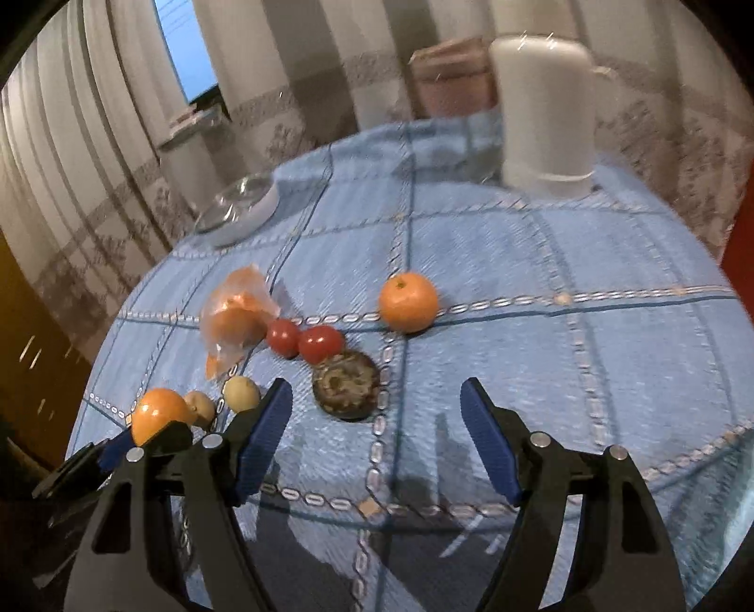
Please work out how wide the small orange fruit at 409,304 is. Around 39mm.
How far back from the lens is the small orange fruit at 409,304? Around 178mm.
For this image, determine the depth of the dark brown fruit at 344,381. Around 160mm.
